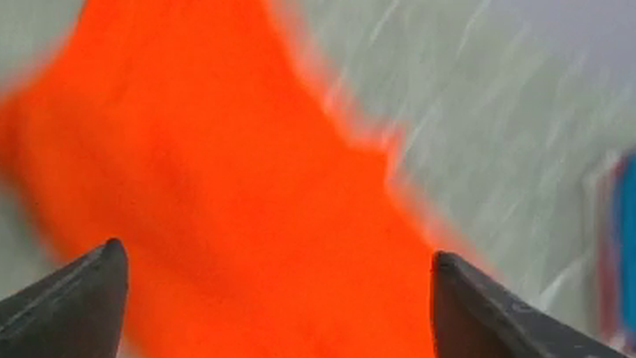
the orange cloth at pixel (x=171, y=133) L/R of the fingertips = left
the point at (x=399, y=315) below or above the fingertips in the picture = below
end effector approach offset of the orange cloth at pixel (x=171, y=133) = 23.1 centimetres
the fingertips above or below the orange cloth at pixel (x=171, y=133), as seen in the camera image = below
